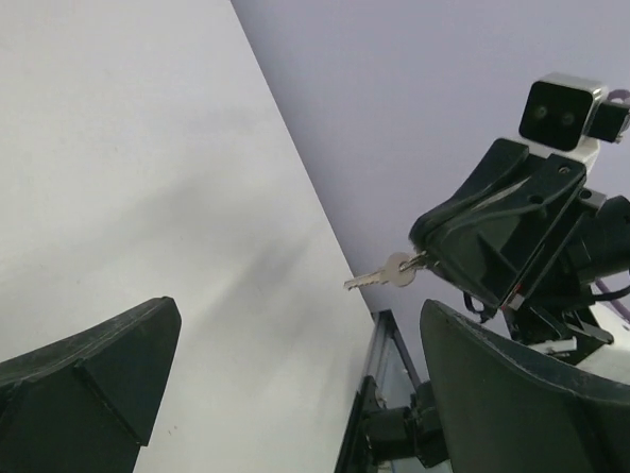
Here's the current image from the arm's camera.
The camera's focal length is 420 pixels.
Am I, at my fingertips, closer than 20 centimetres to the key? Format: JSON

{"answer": true}

